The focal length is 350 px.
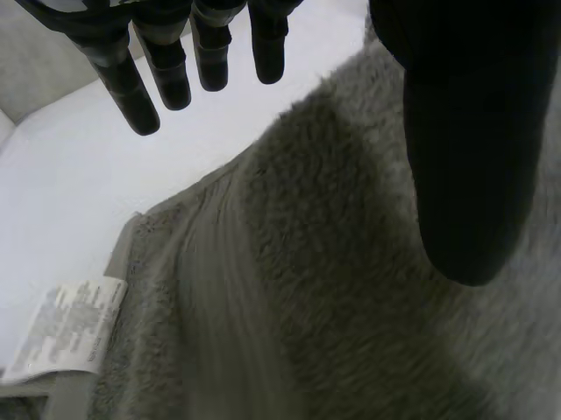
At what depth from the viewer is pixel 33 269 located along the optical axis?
274 mm

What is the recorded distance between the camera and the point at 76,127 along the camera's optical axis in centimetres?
48.3

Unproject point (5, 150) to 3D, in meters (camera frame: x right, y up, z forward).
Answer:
(-0.429, 0.098, 0.531)

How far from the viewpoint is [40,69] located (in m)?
0.61

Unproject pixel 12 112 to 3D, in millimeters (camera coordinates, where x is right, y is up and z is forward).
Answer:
(-491, 184, 624)

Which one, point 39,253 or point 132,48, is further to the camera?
point 132,48

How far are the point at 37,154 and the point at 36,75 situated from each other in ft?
0.81

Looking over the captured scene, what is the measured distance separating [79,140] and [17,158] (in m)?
0.12

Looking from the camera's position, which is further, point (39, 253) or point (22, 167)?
point (22, 167)

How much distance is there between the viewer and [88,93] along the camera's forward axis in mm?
597

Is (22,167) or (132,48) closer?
(22,167)

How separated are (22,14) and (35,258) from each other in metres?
0.50

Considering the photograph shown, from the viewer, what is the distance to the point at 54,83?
62.6 cm

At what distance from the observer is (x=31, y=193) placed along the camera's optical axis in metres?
0.38

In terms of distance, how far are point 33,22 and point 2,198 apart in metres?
0.36

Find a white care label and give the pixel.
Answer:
(66, 327)

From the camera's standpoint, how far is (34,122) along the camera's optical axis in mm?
581

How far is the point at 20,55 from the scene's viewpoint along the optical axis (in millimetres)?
586
